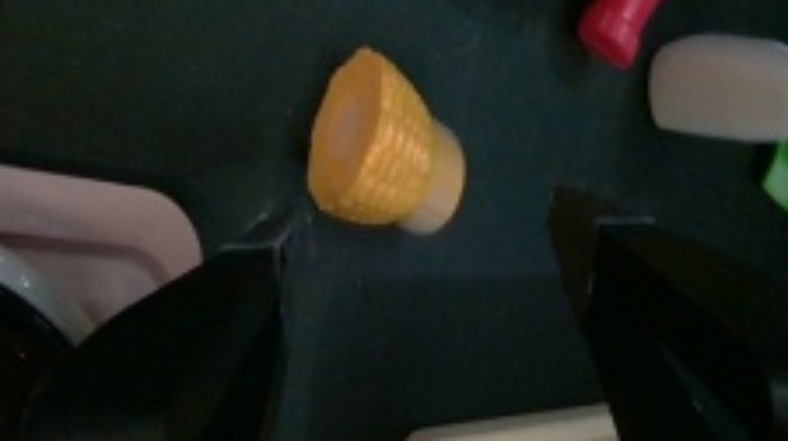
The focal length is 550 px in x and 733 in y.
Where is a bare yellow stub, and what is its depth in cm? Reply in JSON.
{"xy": [379, 155], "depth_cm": 15.1}
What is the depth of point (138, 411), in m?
0.071
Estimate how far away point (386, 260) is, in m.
0.198
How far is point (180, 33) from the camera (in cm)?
16.2
